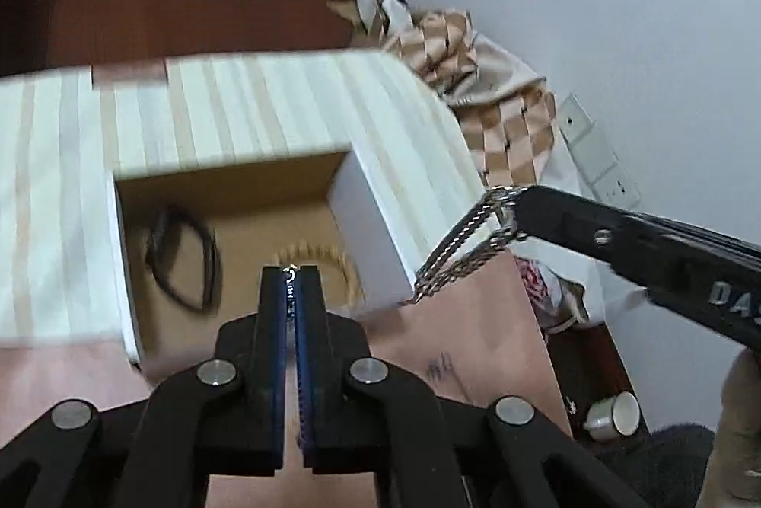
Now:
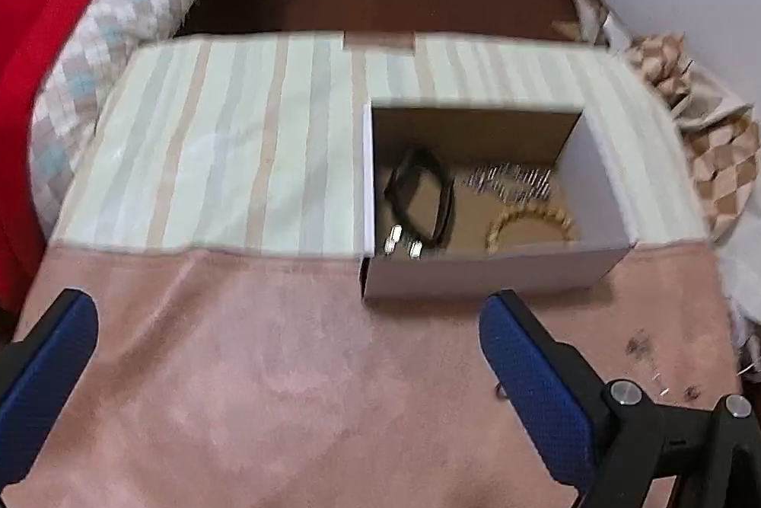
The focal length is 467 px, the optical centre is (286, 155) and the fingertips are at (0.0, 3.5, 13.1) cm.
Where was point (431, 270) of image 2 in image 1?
[203, 340]
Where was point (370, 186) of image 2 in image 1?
[121, 267]
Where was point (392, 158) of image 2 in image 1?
[147, 221]
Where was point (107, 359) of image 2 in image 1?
out of view
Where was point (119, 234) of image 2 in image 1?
out of view
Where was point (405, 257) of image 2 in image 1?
[174, 332]
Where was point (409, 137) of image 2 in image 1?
[160, 199]
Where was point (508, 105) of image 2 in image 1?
[267, 155]
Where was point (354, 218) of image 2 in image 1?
[116, 293]
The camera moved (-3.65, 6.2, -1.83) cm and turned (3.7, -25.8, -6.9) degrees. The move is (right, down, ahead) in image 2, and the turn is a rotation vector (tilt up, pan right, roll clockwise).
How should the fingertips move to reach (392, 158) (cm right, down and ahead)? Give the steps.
In image 1: (147, 221)
Lens distortion: small
Corrected for the turn = (147, 221) rotated by (-3.7, 25.8, 6.9) degrees = (352, 246)
Parallax in y = 246 - 158 = 88 px
Pixels from centre = 246 - 155 = 91 px
Depth = (focal length * move down - pixels from centre * move ahead) / parallax = (467 * 6.2 - 91 * (-1.83)) / 88 = (2895.4 - (-166.53)) / 88 = 3061.93 / 88 = 34.8 cm
Right of the camera: about 8.1 cm
Down from the camera: about 0.2 cm
From the fingertips = (right, down, depth) - fingertips = (8.1, 0.2, 34.8) - (0.0, 3.5, 13.1) = (8.1, -3.3, 21.7) cm
If I closed now, would that point be between the fingertips? no
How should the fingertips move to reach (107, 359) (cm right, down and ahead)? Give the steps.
In image 1: out of view, so can't triangulate
Depth by eye: about 27.5 cm
Right of the camera: about -11.9 cm
Down from the camera: about 13.6 cm
From the fingertips = (right, down, depth) - fingertips = (-11.9, 13.6, 27.5) - (0.0, 3.5, 13.1) = (-11.9, 10.1, 14.4) cm
If I closed now, would that point be between the fingertips? no
